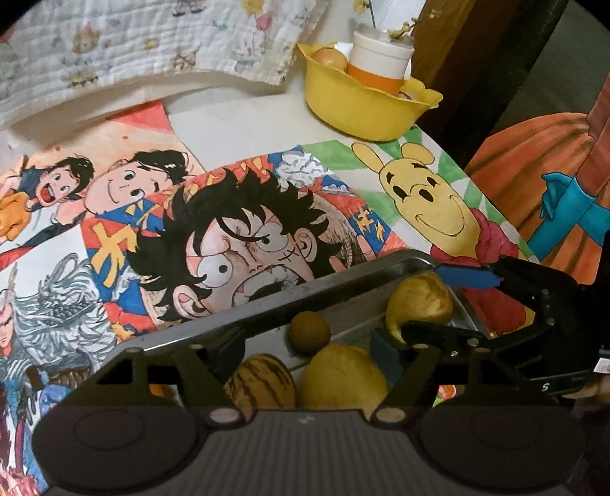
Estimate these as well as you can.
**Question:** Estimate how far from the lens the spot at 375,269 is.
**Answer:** about 236 millimetres

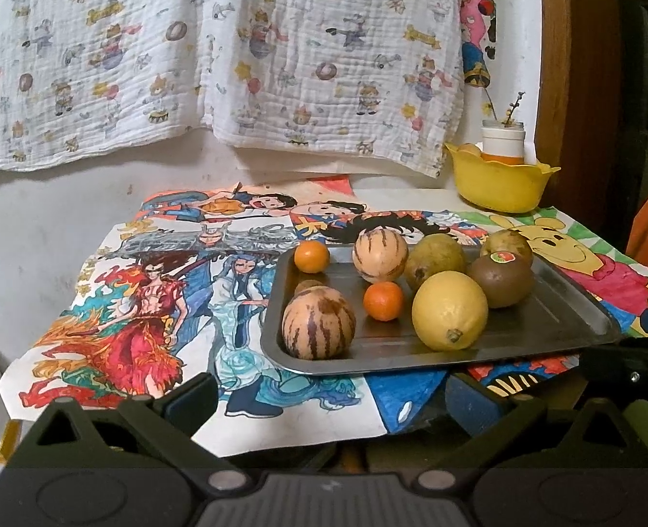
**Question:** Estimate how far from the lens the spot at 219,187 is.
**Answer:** about 627 millimetres

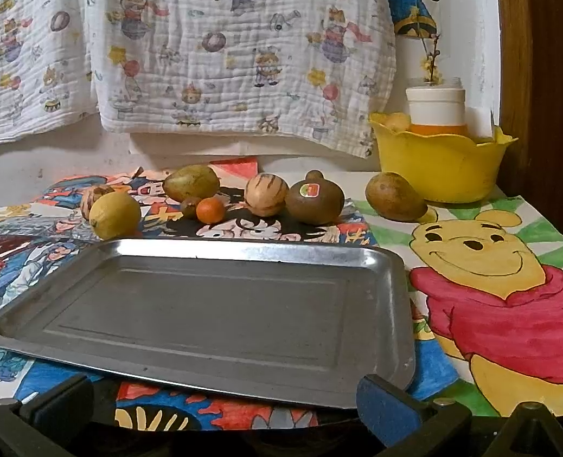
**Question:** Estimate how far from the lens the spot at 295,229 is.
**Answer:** about 457 millimetres

